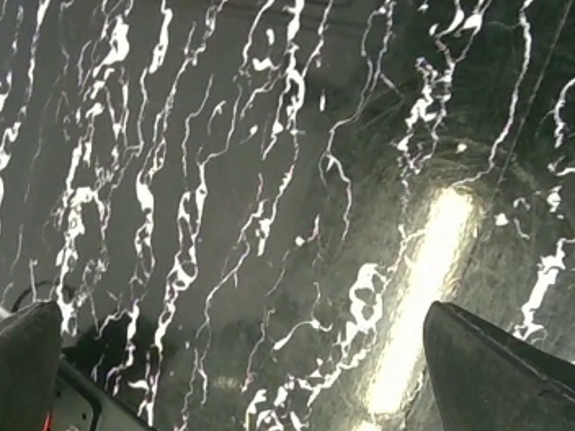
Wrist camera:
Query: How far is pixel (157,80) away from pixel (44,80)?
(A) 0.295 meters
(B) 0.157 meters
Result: B
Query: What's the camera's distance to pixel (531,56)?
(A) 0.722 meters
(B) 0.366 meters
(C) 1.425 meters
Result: B
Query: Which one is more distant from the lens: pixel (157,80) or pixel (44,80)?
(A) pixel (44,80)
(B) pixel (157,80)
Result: A
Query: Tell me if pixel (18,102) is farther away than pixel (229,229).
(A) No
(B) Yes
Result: B
